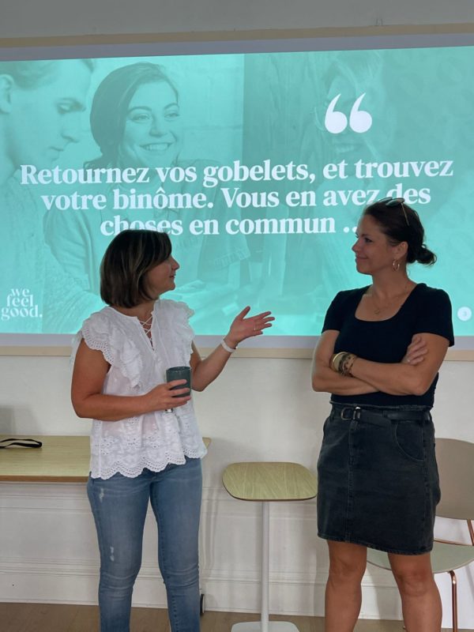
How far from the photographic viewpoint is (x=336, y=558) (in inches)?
81.7

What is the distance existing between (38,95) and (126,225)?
2.34ft

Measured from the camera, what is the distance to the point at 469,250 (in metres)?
2.78

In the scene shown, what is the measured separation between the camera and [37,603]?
9.57ft

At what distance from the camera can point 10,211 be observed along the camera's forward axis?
2.95 metres

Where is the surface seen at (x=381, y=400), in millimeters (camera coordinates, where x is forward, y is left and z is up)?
(1946, -439, -255)

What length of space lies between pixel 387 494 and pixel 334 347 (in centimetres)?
49

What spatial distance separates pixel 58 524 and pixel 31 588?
12.4 inches

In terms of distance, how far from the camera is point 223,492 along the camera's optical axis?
9.55 ft

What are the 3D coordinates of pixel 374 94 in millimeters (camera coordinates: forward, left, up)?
(2787, -598, 962)

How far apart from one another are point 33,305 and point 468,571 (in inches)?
88.9

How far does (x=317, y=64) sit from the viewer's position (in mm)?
2801

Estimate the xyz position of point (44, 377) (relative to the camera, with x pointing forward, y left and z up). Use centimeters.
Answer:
(295, 88, -28)

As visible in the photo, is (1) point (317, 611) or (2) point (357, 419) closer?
(2) point (357, 419)

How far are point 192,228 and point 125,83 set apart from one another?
2.36 ft

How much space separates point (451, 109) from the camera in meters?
2.76

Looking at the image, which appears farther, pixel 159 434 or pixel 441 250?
pixel 441 250

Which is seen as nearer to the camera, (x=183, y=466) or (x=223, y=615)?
(x=183, y=466)

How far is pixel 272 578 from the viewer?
9.43ft

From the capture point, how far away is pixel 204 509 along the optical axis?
9.59ft

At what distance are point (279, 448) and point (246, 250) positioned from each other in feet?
2.95
